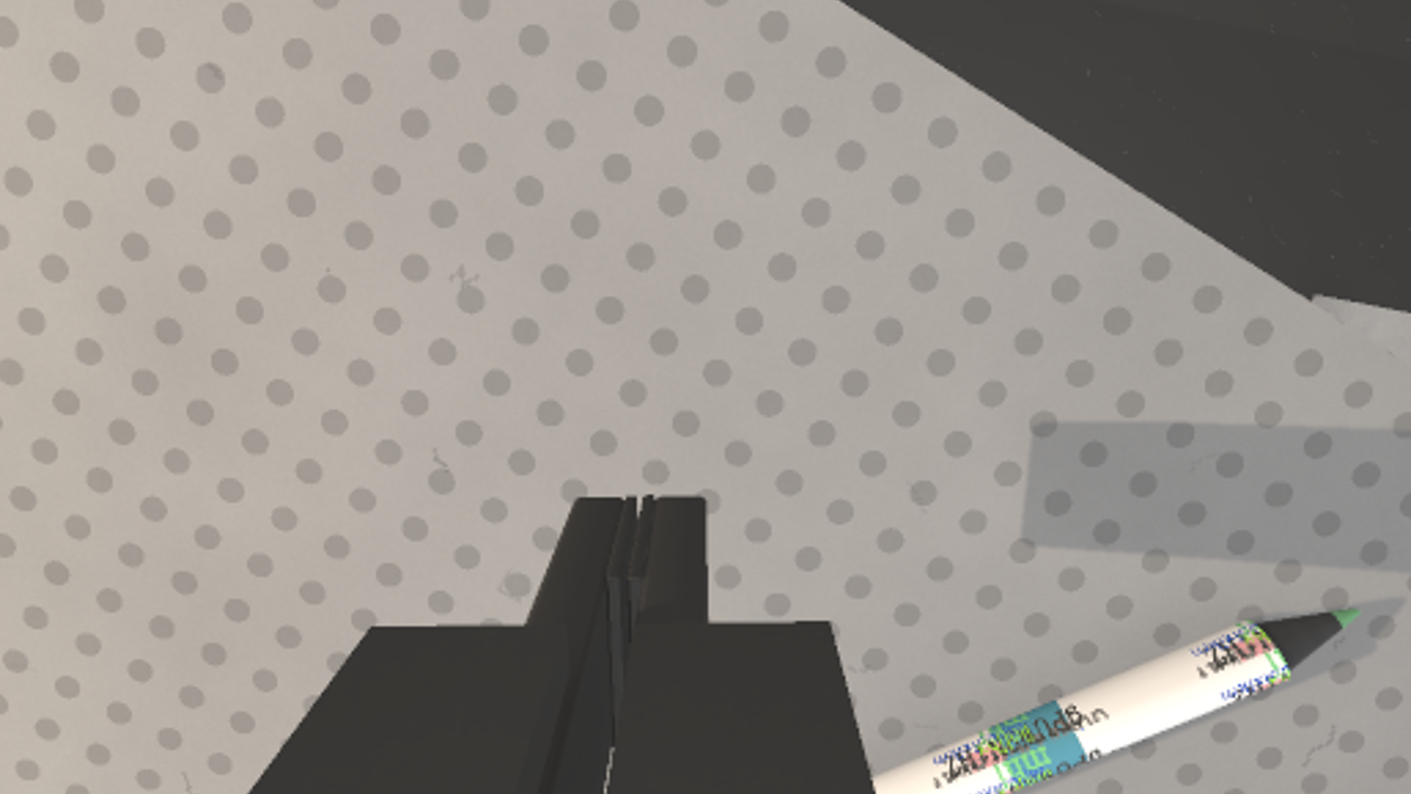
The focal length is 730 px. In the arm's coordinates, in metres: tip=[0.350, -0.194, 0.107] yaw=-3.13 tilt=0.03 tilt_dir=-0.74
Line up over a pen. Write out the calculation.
Pen: at (1099, 718)
Where the gripper would land: (663, 466)
Error right in the image ≈ 0.080 m
Error up in the image ≈ -0.046 m
Image right, in the arm's axes = (cos(yaw), sin(yaw)) = (cos(-3.13), sin(-3.13)) = (-1.000, -0.012)
Image up, in the arm's axes = (-sin(yaw), cos(yaw)) = (0.012, -1.000)
Move = error right × image right + error up × image up = 0.080 × (-1.000, -0.012) + (-0.046) × (0.012, -1.000) = (-0.081, 0.045) m
New position = tip + move = (0.350, -0.194) + (-0.081, 0.045) = (0.269, -0.149) m
Distance to move = √((-0.081)² + 0.045²) = 0.093 m
Lined up already (within 0.02 m)? 0.093 ≥ 0.02, so no
